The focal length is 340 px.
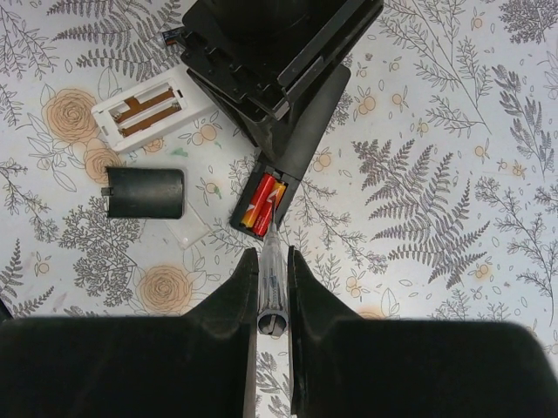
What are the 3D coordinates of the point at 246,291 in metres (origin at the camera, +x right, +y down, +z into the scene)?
(-0.009, 0.022, 0.096)

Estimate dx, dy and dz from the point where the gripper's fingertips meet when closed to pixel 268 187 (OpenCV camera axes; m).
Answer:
(-0.007, -0.038, 0.114)

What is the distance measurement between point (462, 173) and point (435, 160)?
1.11 inches

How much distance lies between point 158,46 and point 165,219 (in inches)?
5.10

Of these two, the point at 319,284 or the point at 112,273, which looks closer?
the point at 319,284

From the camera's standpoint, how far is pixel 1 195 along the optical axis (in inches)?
9.79

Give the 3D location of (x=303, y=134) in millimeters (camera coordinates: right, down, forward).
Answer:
(19, -60, 263)

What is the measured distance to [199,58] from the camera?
18.0 centimetres

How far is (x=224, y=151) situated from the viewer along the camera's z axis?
0.878 ft

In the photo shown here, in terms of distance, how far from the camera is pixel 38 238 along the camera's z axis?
0.836 ft

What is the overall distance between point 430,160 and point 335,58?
0.142m

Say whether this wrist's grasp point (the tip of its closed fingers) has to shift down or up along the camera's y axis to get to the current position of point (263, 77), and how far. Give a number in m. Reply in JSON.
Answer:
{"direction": "up", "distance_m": 0.083}

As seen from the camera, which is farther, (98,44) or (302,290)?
(98,44)

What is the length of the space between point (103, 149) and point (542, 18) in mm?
382

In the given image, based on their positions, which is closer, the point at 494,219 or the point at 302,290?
the point at 302,290

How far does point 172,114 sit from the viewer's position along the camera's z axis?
0.242m

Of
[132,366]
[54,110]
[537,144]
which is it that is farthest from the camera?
[537,144]

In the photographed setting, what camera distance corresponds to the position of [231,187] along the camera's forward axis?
0.271 metres

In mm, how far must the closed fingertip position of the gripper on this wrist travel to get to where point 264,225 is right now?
118

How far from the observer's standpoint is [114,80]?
0.252 meters

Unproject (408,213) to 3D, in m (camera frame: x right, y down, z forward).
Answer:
(0.111, 0.001, 0.293)

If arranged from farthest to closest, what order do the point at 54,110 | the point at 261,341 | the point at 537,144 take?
the point at 537,144 → the point at 54,110 → the point at 261,341

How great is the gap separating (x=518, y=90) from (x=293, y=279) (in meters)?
0.308

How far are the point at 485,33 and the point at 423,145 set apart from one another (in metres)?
0.110

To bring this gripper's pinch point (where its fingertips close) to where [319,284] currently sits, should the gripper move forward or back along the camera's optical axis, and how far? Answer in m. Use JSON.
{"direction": "back", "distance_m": 0.046}

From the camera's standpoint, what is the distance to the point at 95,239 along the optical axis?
0.854ft

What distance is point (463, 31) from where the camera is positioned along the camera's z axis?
0.936 ft
